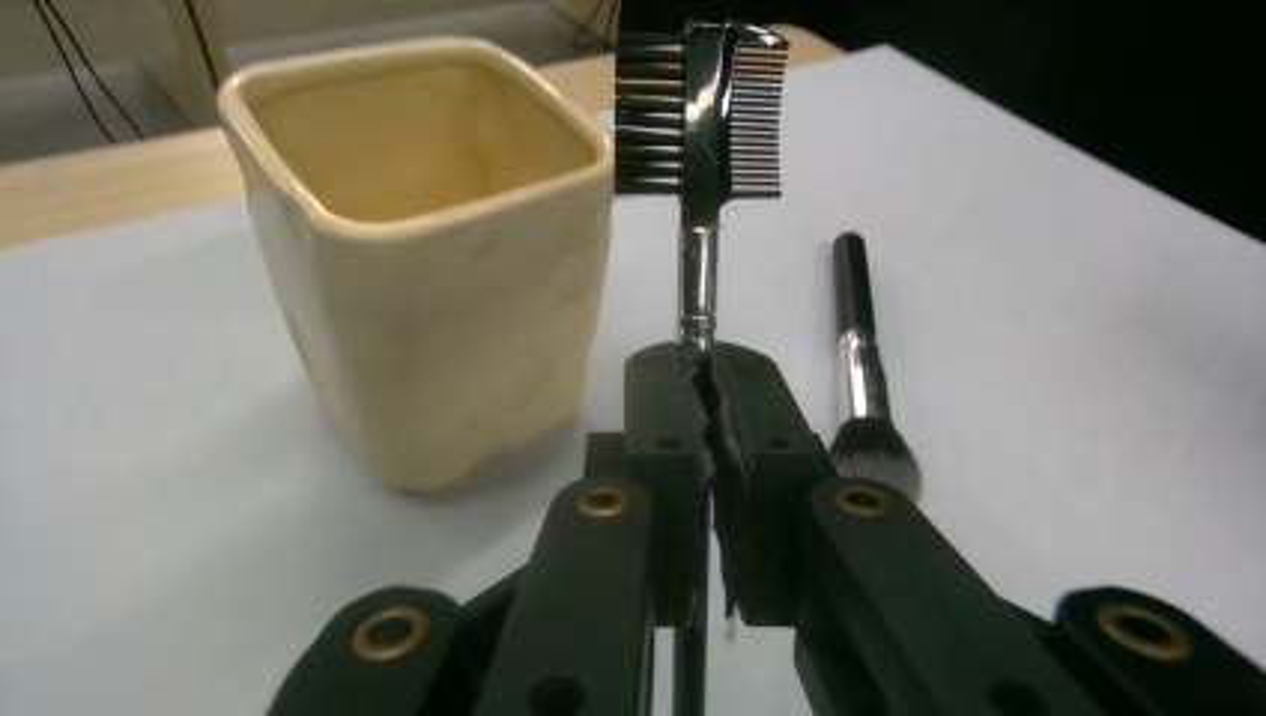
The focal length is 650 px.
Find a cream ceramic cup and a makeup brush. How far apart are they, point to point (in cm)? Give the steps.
Cream ceramic cup: at (425, 162), depth ≈ 20.8 cm
Makeup brush: at (873, 454), depth ≈ 22.1 cm
Offset in the image plane ≈ 17.7 cm
Depth offset = 22.1 - 20.8 = 1.3 cm
Distance = √(offset in the image plane² + depth offset²) = √(17.7² + 1.3²) = 17.7 cm
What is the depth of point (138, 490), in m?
0.20
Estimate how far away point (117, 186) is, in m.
0.32
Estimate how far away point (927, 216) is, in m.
0.38
